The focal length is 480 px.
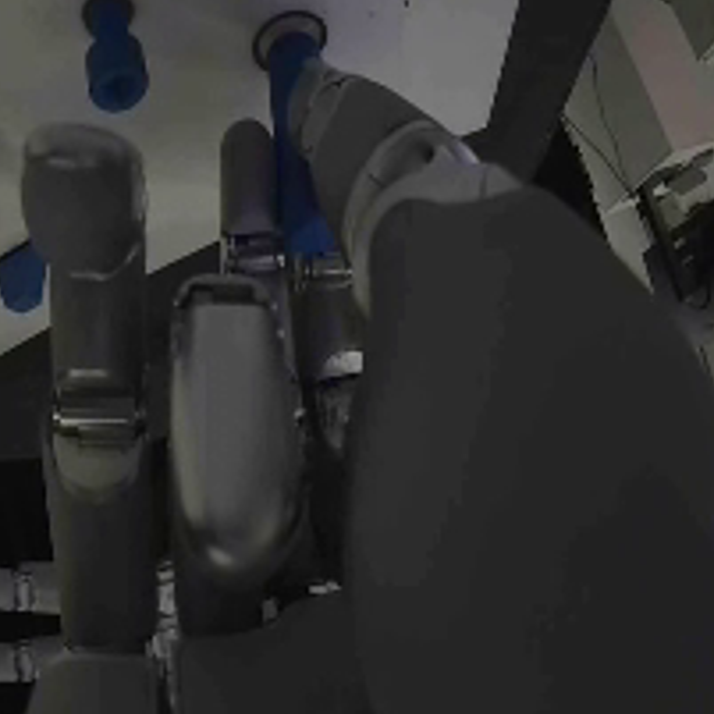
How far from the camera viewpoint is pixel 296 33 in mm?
120

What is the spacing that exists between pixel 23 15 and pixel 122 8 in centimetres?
2.4

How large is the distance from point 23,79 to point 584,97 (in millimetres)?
1525

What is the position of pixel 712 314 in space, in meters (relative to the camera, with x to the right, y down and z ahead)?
(1.118, -0.088, 1.245)

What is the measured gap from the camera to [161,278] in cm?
24.4

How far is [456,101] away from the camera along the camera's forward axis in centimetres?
19.5

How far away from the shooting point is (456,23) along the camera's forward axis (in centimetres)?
14.9

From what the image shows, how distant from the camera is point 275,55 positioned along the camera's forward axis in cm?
12.0

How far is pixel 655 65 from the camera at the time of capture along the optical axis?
1.120 m

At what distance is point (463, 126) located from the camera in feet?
0.715

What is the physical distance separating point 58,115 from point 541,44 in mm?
185

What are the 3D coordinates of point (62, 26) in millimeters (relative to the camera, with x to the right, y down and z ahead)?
(-71, -60, 91)

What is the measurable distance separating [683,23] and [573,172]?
0.515 m

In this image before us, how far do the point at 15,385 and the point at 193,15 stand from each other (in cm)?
29.7

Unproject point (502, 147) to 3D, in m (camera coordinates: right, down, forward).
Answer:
(0.084, -0.097, 0.257)

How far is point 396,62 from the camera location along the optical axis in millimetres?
151

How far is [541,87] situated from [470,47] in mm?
68

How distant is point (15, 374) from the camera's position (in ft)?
0.929
